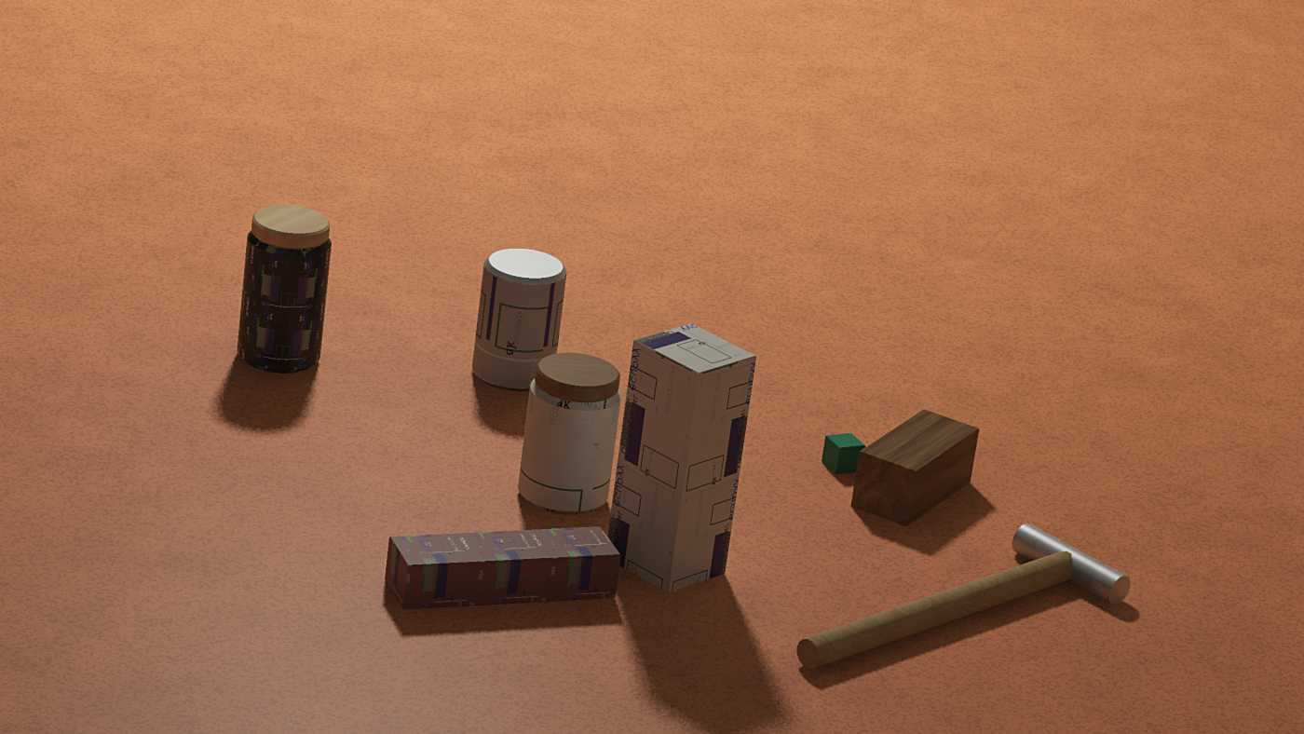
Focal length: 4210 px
Let me know the depth of the block near (915, 467). (in feet) Roughly is fine.
12 feet, roughly.
what is distance of the jar near (570, 433) to the camera
(in feet) Roughly is fine.
It's 11 feet away.
What's the length of the vector from the block near (915, 467) to the surface at (736, 14), in feet? Roughly is fine.
It's about 4 feet.
Check whether the distance from the camera to the box near (680, 455) exceeds 20 feet.
No
So how far away from us is the surface at (507, 154) in this picture, in feet? Roughly is fine.
Around 14 feet.
Estimate the distance from the camera to the hammer near (971, 597). (in feet) Roughly is fine.
Close to 11 feet.
